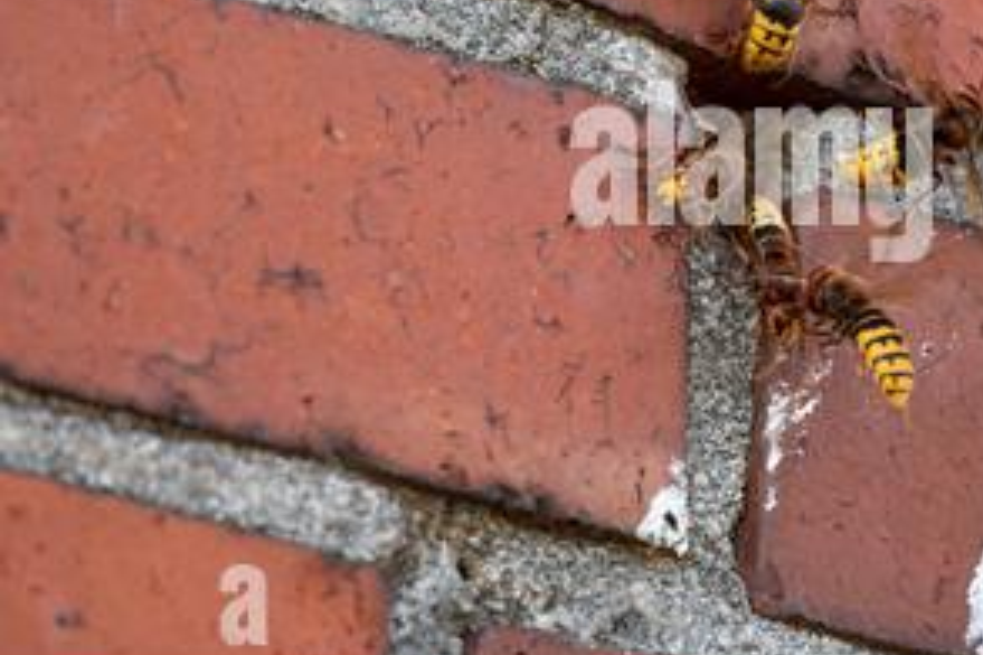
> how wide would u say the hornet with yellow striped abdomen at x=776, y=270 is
about 0.7 centimetres
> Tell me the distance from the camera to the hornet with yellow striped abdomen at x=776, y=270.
about 66.5 centimetres
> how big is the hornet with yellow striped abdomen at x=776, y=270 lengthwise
about 2.5 centimetres
